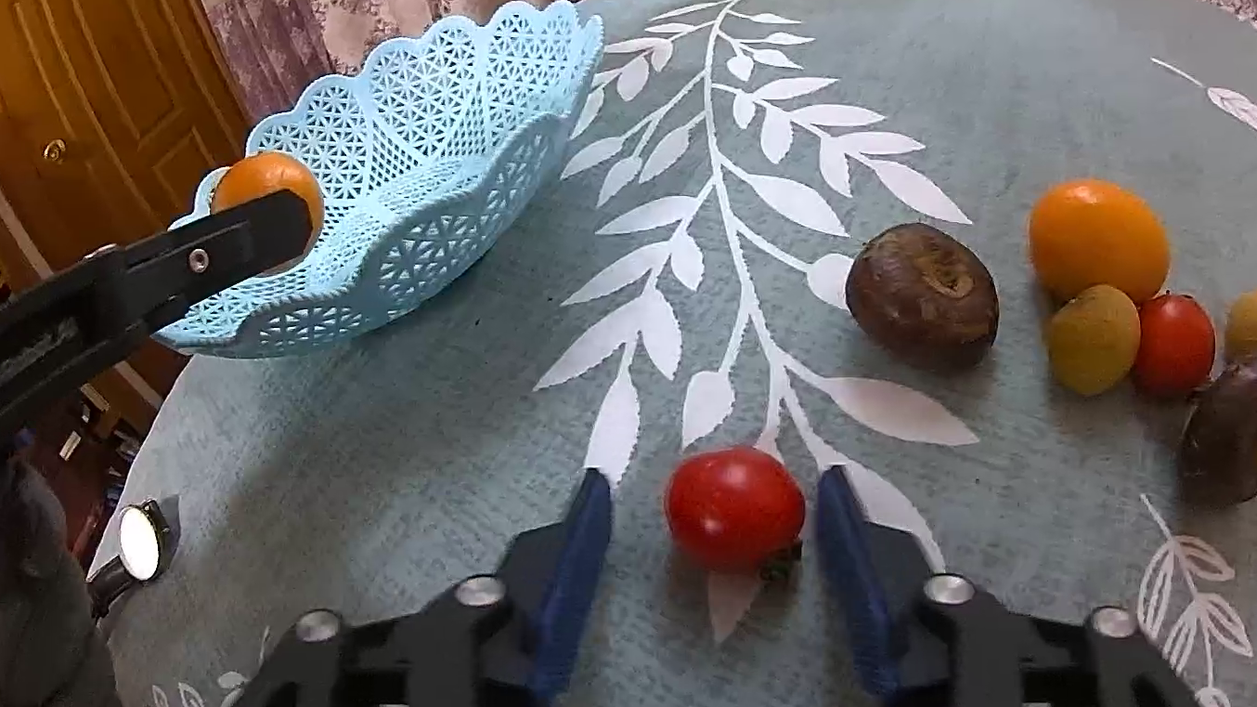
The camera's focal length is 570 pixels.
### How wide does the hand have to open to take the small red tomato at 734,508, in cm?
2.7 centimeters.

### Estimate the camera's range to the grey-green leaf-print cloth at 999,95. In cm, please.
21.1 centimeters.

